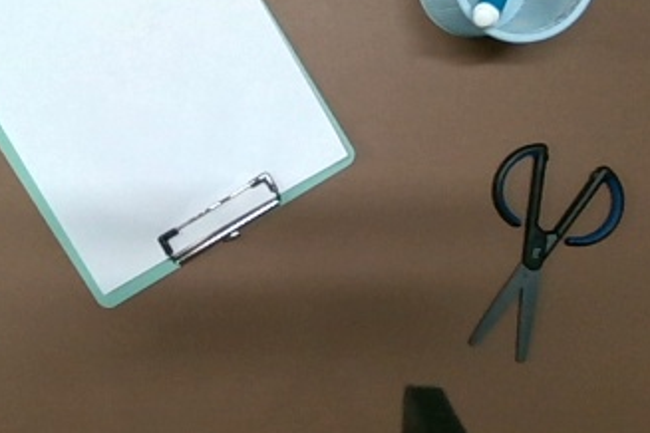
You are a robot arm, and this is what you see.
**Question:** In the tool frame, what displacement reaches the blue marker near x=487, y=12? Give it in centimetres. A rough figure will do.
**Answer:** It's 16 centimetres right, 9 centimetres up and 29 centimetres forward.

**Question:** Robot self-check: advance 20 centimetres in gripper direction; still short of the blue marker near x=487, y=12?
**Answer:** yes

